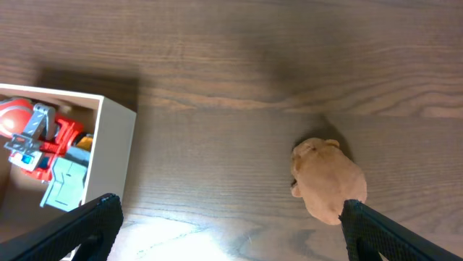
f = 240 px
Is the gripper more to the left than the brown plush toy at pixel (328, 176) is?
A) Yes B) No

A

gripper has to go left to reach the box at pixel (106, 118)?
A) No B) Yes

B

